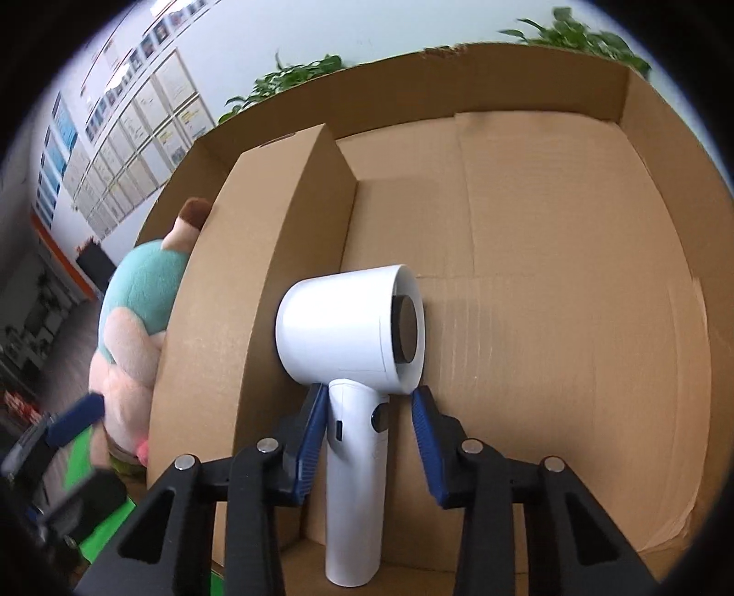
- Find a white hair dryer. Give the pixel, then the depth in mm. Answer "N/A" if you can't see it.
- x=340, y=330, 108 mm
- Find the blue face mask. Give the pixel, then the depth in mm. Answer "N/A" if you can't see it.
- N/A
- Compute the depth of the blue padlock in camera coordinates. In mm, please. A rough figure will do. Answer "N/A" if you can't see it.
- N/A
